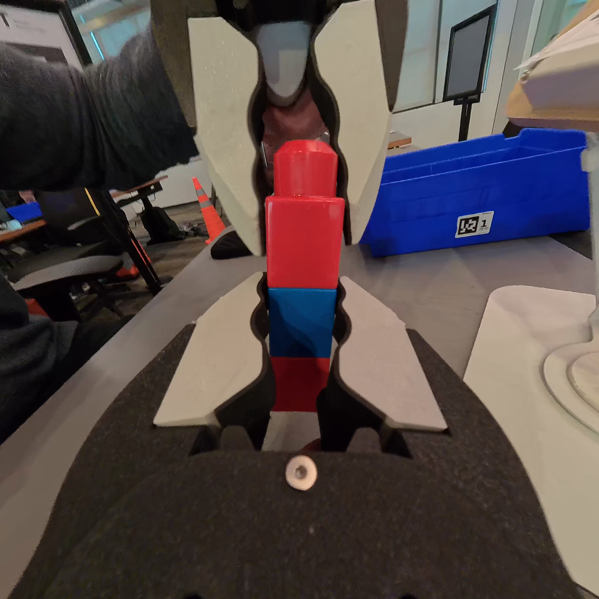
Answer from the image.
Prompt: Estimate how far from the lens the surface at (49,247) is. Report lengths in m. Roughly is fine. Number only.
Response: 1.80

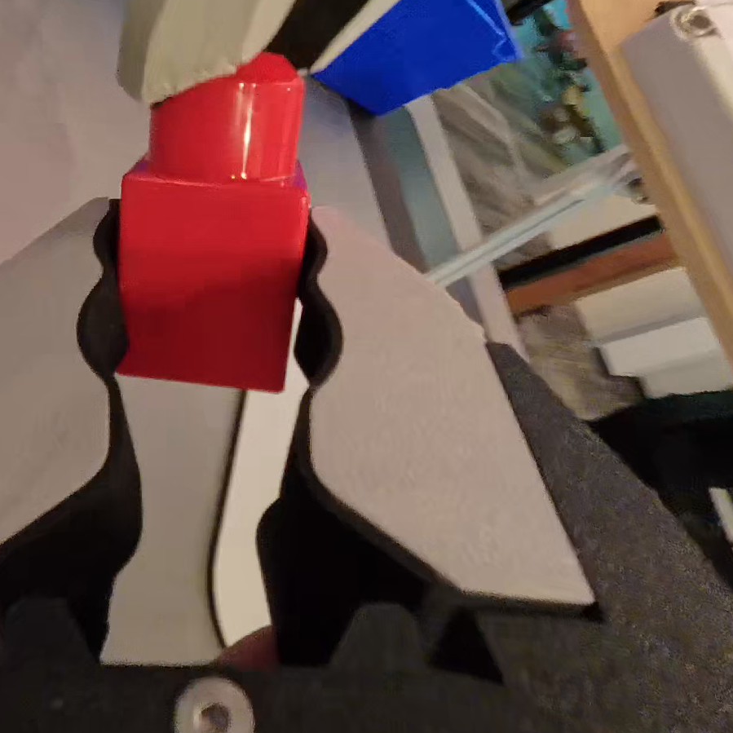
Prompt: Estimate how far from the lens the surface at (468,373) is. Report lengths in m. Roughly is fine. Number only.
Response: 0.09

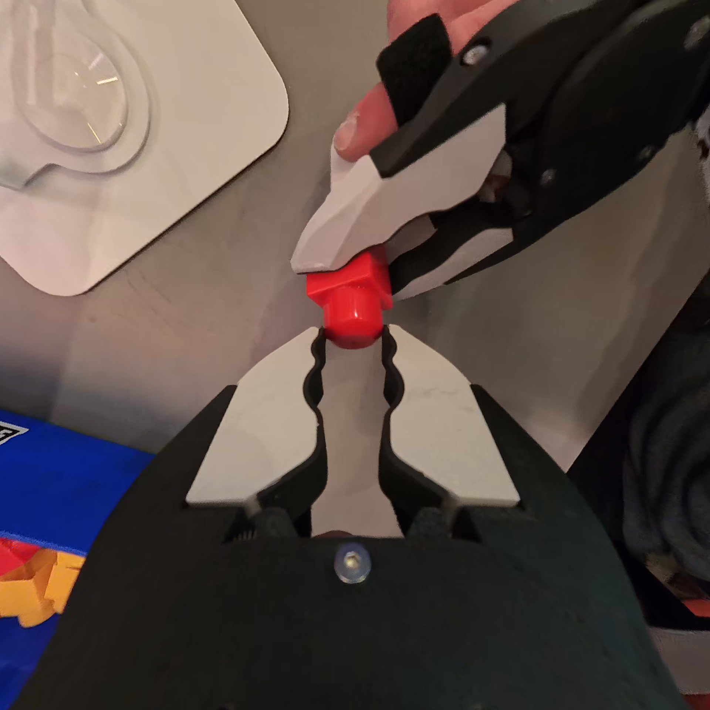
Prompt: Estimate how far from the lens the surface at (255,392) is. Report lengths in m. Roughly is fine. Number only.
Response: 0.09

